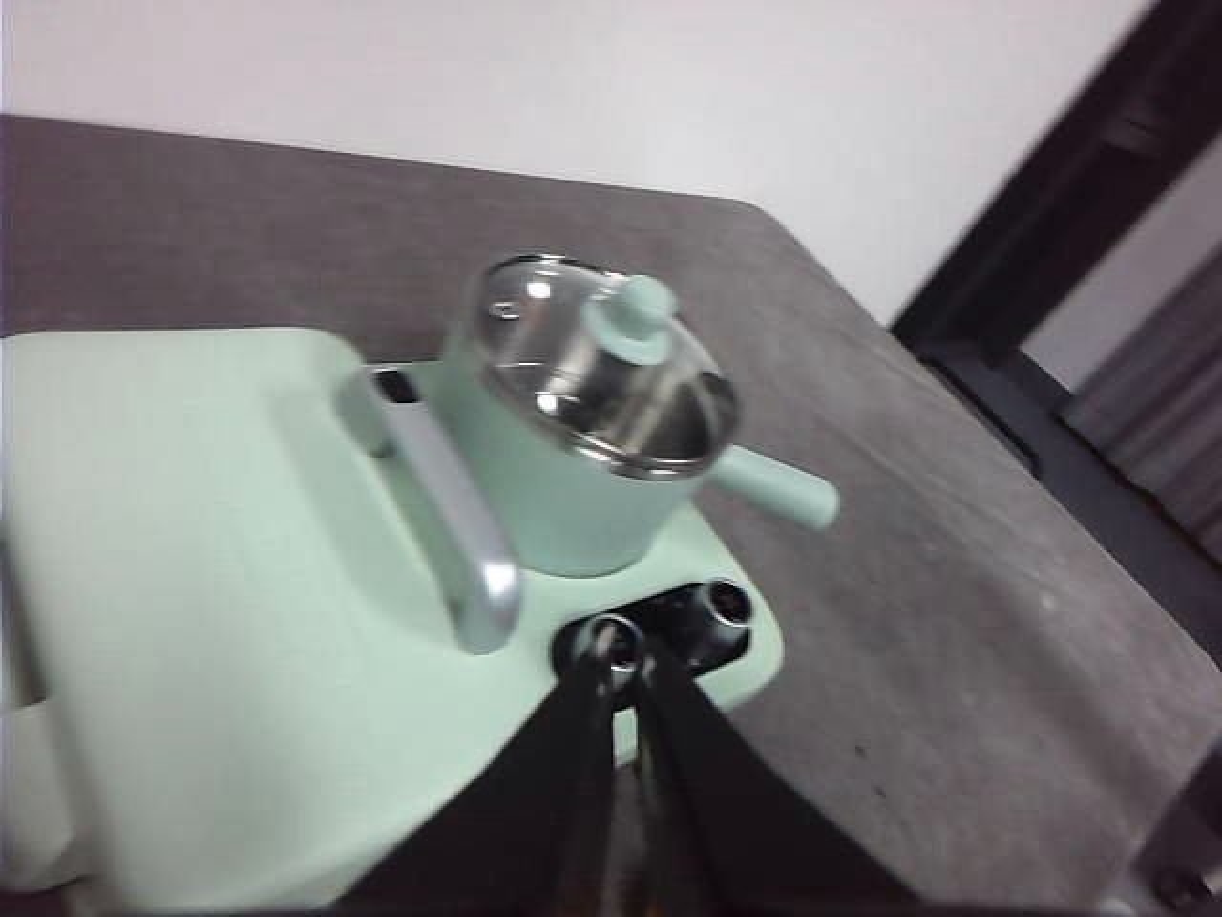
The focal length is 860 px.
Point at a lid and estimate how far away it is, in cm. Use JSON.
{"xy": [583, 344], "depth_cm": 42.4}
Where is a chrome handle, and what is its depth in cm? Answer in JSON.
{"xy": [443, 505], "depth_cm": 35.2}
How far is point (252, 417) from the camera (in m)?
0.38
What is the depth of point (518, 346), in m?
0.41
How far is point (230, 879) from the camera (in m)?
0.26
